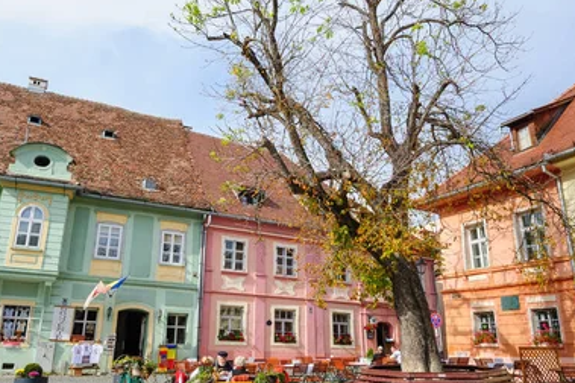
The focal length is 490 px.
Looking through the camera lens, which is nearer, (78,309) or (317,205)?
(317,205)

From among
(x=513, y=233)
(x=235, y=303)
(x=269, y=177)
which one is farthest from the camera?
(x=235, y=303)

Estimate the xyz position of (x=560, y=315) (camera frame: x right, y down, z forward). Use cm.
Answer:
(852, 389, 1592)

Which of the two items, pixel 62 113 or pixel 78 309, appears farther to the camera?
pixel 62 113

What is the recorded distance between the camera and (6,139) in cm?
2047

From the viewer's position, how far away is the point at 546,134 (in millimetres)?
17848

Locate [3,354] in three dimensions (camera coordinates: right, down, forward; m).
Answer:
(-10.43, 6.00, 17.12)

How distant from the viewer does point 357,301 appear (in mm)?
25303

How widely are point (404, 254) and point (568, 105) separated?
1117 centimetres

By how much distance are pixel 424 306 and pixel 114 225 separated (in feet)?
45.3

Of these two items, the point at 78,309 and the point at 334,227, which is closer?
the point at 334,227

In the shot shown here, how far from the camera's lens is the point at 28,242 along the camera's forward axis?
18.0 m

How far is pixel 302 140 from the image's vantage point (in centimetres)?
1214

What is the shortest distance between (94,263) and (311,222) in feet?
33.5

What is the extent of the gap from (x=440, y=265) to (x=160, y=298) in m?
12.3

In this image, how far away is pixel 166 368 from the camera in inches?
758

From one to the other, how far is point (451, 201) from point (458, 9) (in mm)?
8912

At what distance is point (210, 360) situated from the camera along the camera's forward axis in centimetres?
894

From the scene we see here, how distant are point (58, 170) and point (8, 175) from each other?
1839 millimetres

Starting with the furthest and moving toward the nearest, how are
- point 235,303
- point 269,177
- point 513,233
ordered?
1. point 235,303
2. point 513,233
3. point 269,177

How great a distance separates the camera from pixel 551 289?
1629 cm

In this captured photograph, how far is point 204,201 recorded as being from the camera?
2276 centimetres

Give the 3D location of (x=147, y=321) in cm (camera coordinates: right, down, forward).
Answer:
(-595, 551, 2025)
